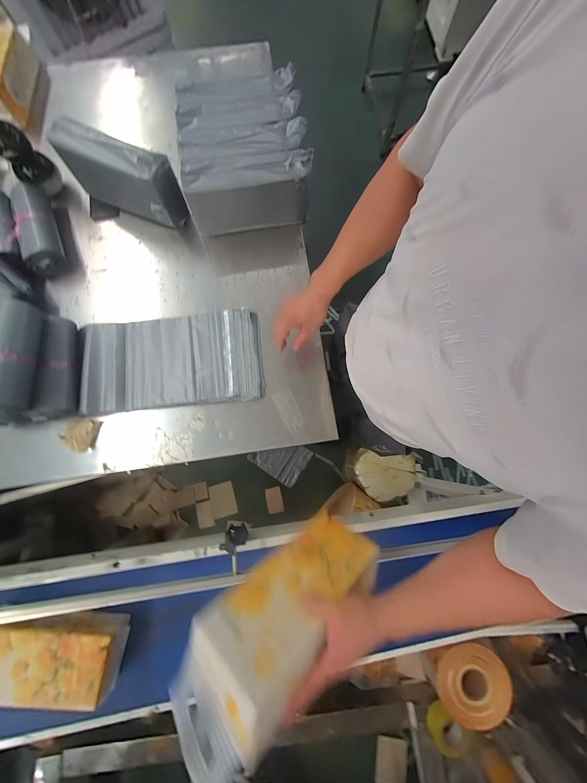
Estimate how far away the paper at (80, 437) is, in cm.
61.7
